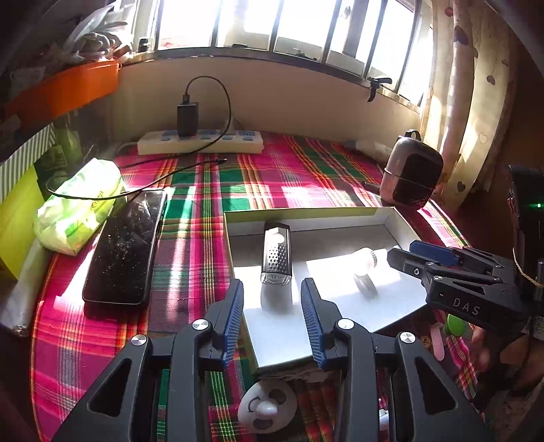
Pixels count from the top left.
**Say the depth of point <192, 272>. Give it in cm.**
18.8 centimetres

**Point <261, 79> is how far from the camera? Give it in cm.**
40.5 centimetres

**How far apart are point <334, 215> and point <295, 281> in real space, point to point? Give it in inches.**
3.9 inches

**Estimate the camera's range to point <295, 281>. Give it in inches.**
7.8 inches

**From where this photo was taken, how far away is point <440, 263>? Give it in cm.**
15.9 centimetres

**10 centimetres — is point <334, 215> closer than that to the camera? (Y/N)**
N

